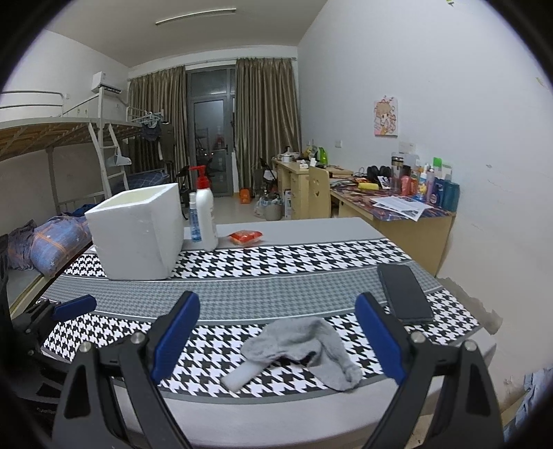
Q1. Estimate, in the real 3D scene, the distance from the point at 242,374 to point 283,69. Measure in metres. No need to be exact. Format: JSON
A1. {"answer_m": 4.3}

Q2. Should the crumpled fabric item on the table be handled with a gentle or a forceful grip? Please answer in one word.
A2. Gentle

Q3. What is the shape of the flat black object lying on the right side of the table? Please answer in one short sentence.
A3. It is rectangular.

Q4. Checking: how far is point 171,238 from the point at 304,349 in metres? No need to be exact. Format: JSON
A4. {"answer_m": 0.4}

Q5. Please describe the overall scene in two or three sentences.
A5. The view shows a room with a metal-framed bunk bed on the left, cluttered desks along the right-hand wall, and a curtained glass door at the back. In the foreground, a table with a checkered and striped covering holds several items, including a white box-like container and a crumpled grey cloth. Dark gripper parts with blue pads are visible at the lower edge of the image.

